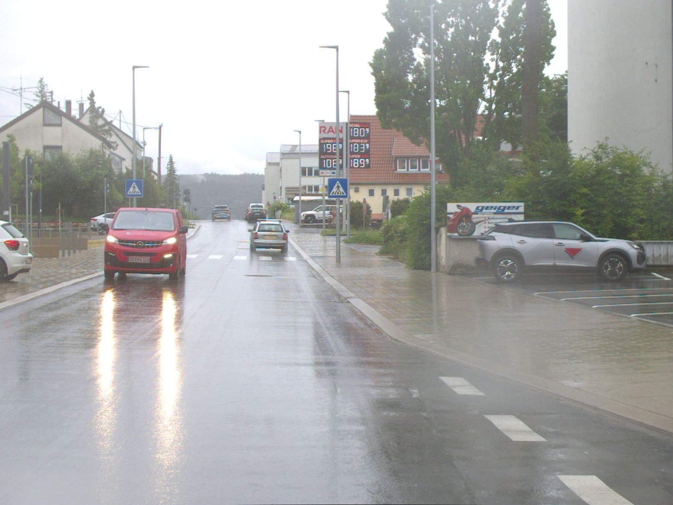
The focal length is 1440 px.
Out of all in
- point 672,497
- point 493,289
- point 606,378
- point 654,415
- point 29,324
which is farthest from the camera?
point 493,289

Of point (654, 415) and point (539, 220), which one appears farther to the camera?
point (539, 220)

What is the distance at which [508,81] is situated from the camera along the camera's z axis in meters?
55.5

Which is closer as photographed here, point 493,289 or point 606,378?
point 606,378

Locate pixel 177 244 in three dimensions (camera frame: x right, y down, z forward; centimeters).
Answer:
(-403, -20, 3659)

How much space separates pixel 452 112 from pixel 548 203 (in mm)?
12264

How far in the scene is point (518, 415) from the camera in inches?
463

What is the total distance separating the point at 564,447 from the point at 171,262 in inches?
1065

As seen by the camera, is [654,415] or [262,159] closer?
[654,415]

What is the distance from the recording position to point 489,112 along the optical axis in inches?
2144

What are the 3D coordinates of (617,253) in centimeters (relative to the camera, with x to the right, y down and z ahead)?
(691, 2, 3539)

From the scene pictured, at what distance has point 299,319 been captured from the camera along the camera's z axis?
5304 cm

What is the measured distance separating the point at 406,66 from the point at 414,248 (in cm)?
678

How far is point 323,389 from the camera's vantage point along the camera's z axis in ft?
173

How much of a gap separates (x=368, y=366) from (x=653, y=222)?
15323 millimetres

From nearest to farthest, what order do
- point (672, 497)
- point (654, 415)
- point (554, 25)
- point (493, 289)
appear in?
point (672, 497), point (654, 415), point (493, 289), point (554, 25)

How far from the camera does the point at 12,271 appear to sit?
32.1 m

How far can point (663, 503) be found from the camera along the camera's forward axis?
26.9ft

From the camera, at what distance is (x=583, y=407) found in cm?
1269

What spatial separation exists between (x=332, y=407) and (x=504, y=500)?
44.8 metres

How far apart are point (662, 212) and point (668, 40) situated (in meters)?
11.5

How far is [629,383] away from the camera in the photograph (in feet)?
45.6

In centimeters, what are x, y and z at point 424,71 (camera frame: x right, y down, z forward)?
(333, -678, 5429)
